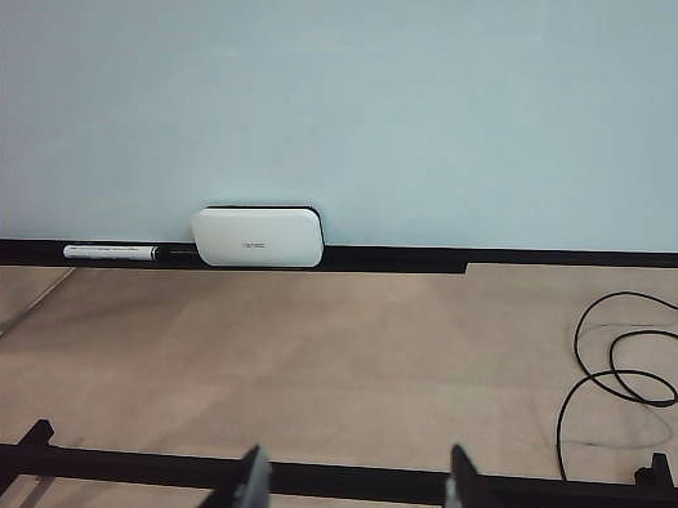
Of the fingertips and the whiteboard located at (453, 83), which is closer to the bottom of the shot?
The fingertips
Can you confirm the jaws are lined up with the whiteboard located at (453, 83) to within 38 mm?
No
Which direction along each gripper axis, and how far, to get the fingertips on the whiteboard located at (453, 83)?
Right: 34 mm / down: 76 mm / forward: 430 mm
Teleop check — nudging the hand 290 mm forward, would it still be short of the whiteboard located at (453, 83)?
Yes
